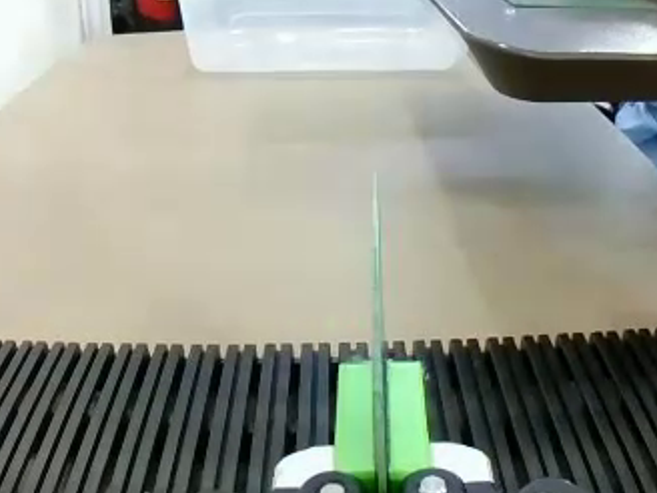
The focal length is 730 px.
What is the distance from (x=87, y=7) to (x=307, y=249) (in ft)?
5.648

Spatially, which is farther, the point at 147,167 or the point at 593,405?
the point at 147,167

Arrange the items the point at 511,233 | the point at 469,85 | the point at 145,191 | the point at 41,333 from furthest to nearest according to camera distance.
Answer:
the point at 469,85 → the point at 145,191 → the point at 511,233 → the point at 41,333

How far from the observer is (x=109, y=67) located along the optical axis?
2.676ft

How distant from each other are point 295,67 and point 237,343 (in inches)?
19.20

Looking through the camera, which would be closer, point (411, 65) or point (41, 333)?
point (41, 333)

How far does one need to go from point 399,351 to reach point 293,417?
0.064 metres

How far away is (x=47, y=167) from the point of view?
21.13 inches

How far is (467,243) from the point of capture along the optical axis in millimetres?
415

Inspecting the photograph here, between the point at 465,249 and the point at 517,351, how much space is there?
0.108 metres

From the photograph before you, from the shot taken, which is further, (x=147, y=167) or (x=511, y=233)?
(x=147, y=167)

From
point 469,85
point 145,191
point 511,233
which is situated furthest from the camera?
point 469,85

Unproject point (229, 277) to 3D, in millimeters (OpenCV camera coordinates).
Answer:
(-54, 17, 387)

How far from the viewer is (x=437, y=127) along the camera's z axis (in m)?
0.597

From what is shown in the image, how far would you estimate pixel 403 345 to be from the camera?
325mm

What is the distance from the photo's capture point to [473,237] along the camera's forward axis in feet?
1.384

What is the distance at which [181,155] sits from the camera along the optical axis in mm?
555

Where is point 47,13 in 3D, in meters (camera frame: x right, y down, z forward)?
(-0.757, -0.609, 1.756)

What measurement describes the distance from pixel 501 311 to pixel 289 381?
4.70 inches

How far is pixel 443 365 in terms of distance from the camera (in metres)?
0.308

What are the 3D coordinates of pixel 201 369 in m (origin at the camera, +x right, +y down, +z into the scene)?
(-0.055, 0.053, 0.304)

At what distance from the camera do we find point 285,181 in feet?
1.655
